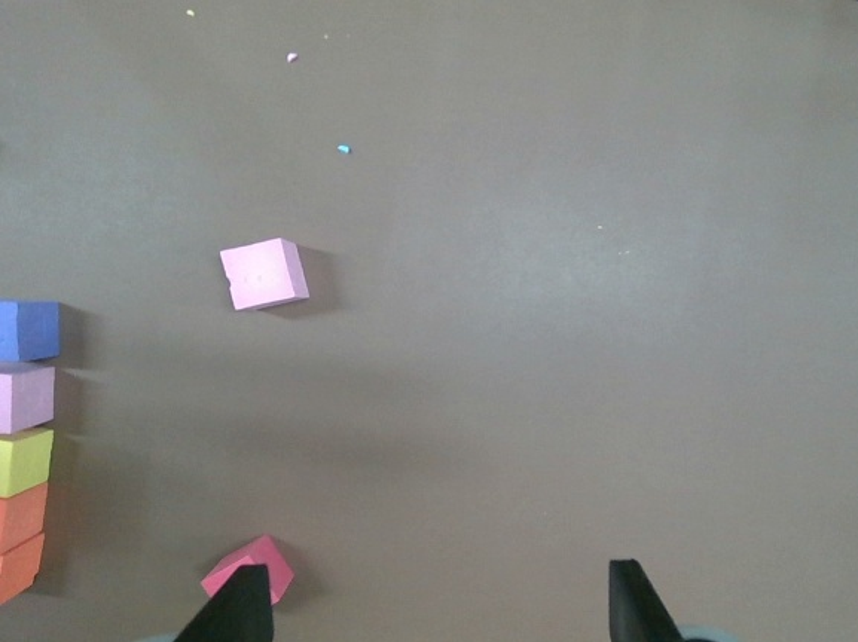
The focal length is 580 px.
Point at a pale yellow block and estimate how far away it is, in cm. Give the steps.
Pixel: (24, 452)
Edge pixels: (26, 430), (26, 488)
Span in the image = 488 - 430 = 58 px
Real span ≈ 6.4 cm
Distance from the camera = focal length * real span / span in the image = 580 * 6.4 / 58 = 64.0 cm
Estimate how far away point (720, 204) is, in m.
0.628
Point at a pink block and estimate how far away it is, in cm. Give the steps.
Pixel: (262, 271)
Edge pixels: (230, 282), (300, 266)
Span in the image = sqrt((300 - 230)^2 + (282 - 266)^2) = 72 px
Real span ≈ 7.1 cm
Distance from the camera = focal length * real span / span in the image = 580 * 7.1 / 72 = 57.2 cm
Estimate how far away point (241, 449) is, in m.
0.643
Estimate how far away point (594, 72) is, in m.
0.610
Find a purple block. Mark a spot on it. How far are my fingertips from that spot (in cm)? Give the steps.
Where the fingertips would meet: at (441, 568), depth ≈ 16.4 cm
Purple block: at (24, 382), depth ≈ 58.3 cm
Ahead = object depth - fingertip depth = 58.3 - 16.4 = 41.9 cm
Right of the fingertips ≈ -45.5 cm
Down from the fingertips ≈ -3.6 cm
Total distance = sqrt(ahead^2 + right^2 + down^2) = sqrt(41.9^2 + (-45.5)^2 + (-3.6)^2) = 62.0 cm
